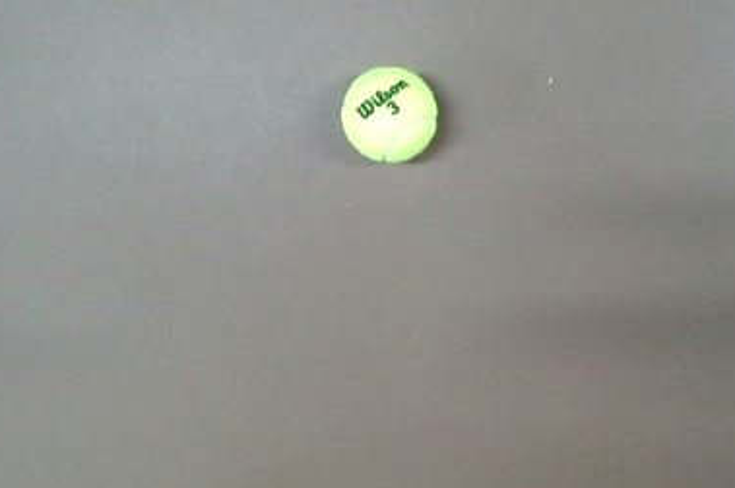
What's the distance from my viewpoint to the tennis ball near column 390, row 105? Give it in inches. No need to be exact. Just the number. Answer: 20
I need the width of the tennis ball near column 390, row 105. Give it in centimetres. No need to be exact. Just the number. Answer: 7
